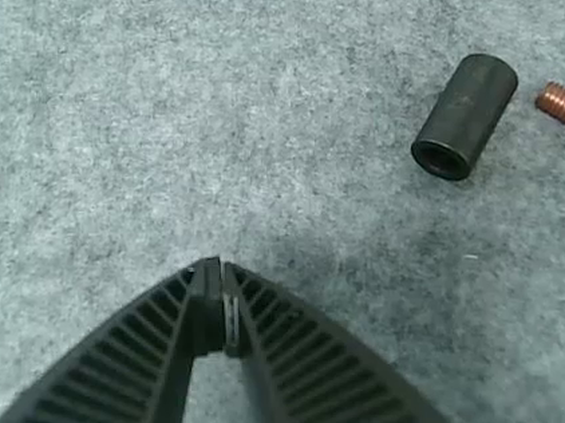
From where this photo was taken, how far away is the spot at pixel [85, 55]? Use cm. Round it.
19

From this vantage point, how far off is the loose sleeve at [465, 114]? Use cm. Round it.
17

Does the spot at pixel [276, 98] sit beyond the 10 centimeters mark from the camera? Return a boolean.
True

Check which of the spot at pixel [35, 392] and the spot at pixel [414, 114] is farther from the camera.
spot at pixel [414, 114]

